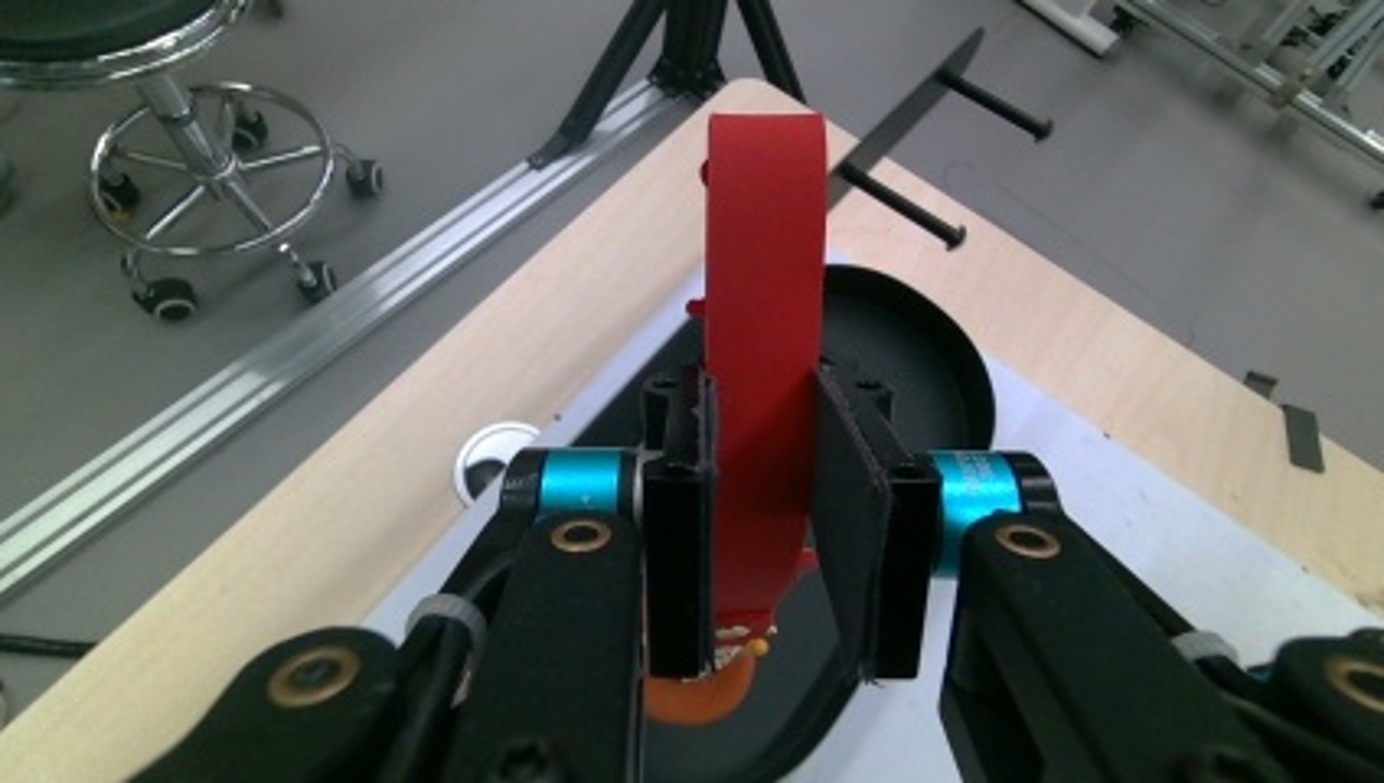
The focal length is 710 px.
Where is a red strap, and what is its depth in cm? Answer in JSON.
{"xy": [765, 168], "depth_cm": 9.6}
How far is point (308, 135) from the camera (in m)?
1.206
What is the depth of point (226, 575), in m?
0.337
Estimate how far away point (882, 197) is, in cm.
22.9
